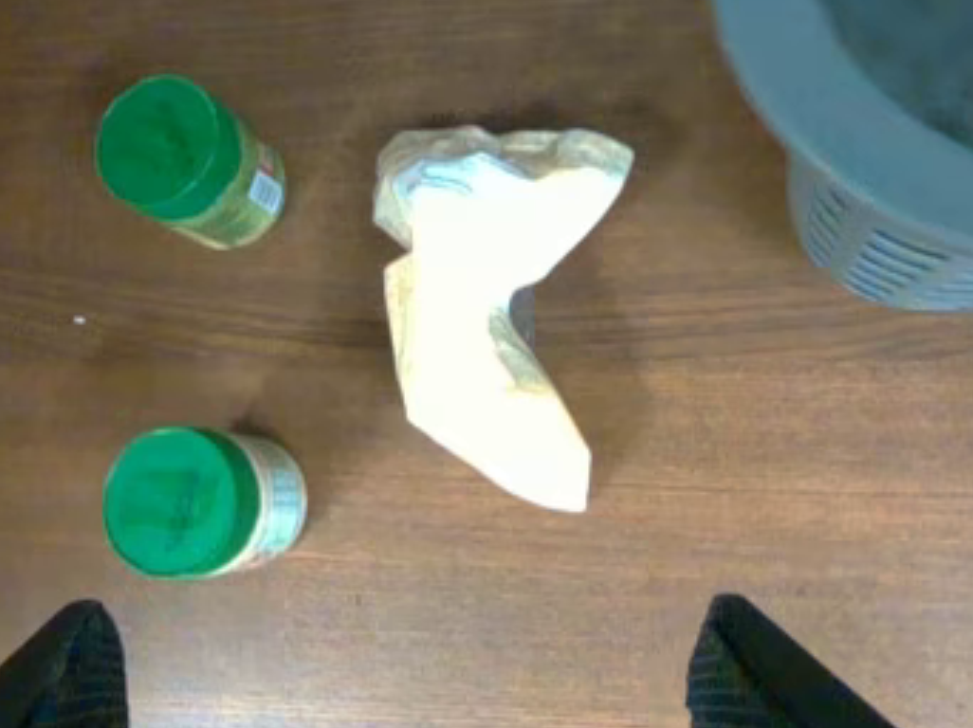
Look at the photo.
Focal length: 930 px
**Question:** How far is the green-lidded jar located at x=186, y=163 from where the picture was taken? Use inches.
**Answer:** 17.1 in

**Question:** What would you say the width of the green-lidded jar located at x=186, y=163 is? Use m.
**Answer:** 0.061 m

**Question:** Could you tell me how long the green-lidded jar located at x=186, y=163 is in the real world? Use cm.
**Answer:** 9.7 cm

